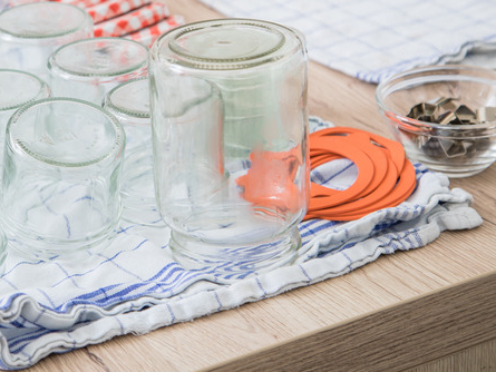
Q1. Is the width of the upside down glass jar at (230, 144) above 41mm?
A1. Yep

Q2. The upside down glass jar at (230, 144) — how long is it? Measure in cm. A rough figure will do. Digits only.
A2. 15

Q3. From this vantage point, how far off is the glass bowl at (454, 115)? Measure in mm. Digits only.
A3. 977

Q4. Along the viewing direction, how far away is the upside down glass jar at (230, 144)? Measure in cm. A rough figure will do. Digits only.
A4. 85

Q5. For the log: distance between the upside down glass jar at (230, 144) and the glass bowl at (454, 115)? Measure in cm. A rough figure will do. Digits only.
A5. 21

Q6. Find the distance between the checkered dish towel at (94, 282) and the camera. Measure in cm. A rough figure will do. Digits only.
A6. 88

